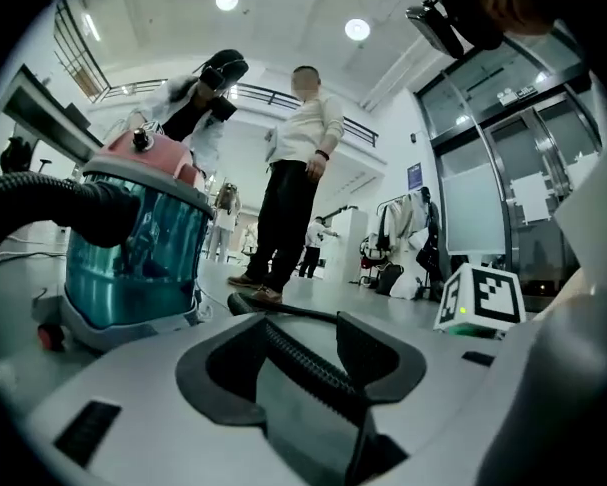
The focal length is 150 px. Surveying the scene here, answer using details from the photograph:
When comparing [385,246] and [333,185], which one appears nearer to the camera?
[385,246]

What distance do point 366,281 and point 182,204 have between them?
2671mm

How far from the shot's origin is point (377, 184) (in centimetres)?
307.7

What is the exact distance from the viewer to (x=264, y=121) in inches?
85.07

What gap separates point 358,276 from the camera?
112.98 inches

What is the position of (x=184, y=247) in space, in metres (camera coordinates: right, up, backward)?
(-0.225, -0.009, -0.244)

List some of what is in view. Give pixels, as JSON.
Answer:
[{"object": "vacuum", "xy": [135, 247]}]

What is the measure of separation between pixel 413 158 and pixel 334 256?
2591 millimetres

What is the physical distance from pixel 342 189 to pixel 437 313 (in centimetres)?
416.4

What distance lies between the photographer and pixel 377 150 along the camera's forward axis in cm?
277.6

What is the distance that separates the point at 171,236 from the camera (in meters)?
0.212

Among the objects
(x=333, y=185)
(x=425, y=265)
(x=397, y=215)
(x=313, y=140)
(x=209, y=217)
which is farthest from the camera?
(x=333, y=185)

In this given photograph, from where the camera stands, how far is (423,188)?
174.1 cm

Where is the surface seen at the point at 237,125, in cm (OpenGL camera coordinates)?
(-117.5, 209.0, -215.6)

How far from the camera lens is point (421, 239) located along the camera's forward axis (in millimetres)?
1646

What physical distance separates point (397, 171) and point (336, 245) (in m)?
2.044

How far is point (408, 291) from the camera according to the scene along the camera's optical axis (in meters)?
1.547

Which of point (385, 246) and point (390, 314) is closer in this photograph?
point (390, 314)
